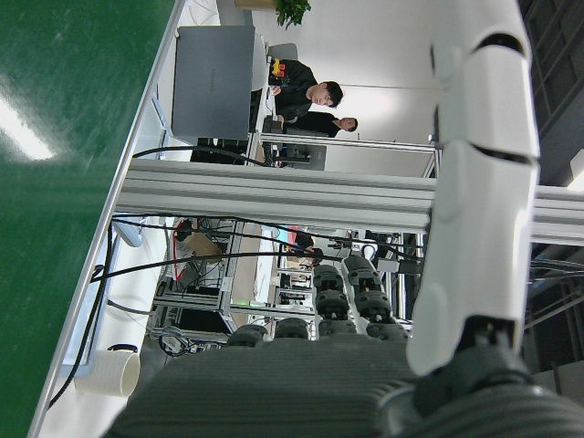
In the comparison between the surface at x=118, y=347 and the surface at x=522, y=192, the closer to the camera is the surface at x=522, y=192.
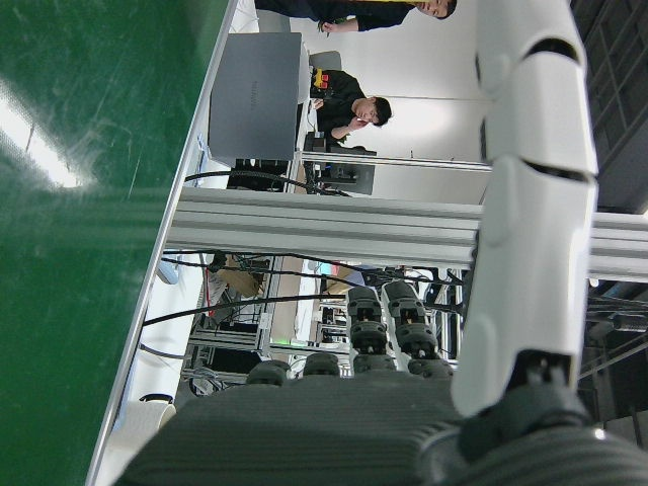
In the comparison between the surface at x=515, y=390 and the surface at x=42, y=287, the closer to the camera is the surface at x=515, y=390.
